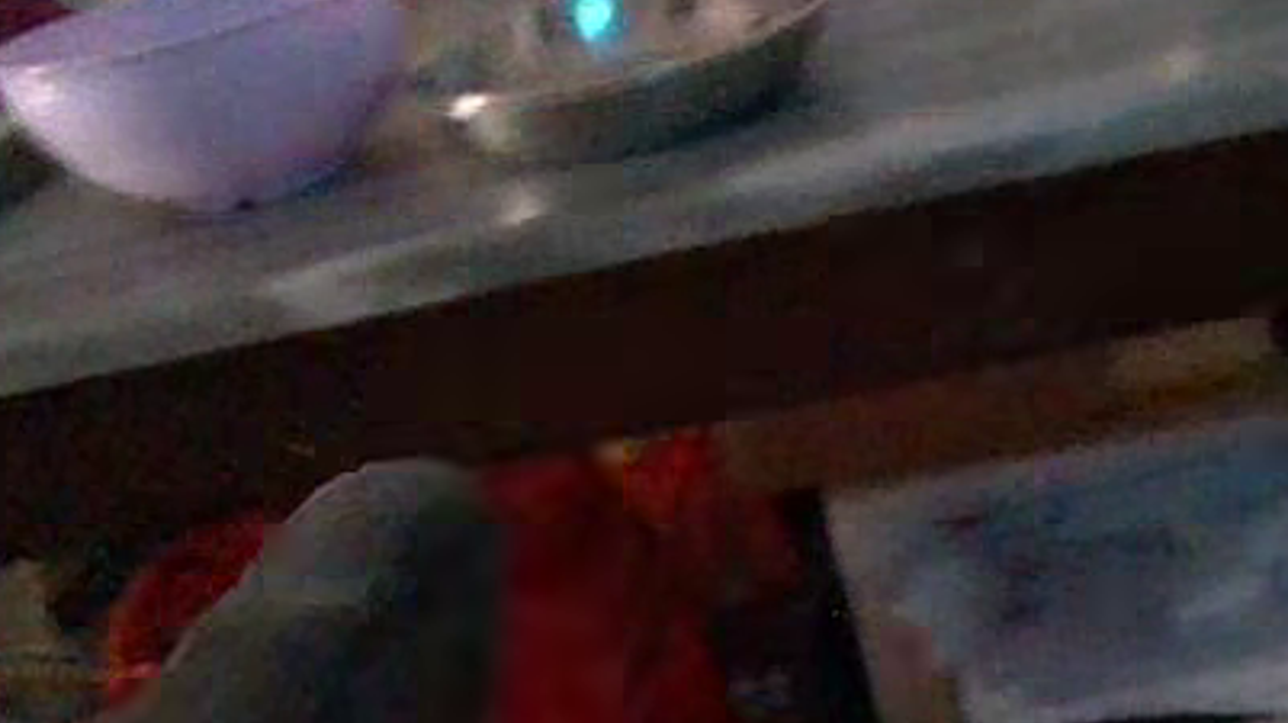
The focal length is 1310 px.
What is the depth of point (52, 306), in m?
0.445
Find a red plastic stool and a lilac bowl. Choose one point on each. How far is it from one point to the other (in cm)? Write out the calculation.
Red plastic stool: at (611, 698), depth ≈ 71.6 cm
Lilac bowl: at (210, 94), depth ≈ 43.1 cm
Offset in the image plane ≈ 26.4 cm
Depth offset = 71.6 - 43.1 = 28.5 cm
Total distance = √(offset in the image plane² + depth offset²) = √(26.4² + 28.5²) = 38.8 cm
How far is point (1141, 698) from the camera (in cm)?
86.5
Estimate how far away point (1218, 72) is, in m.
0.423
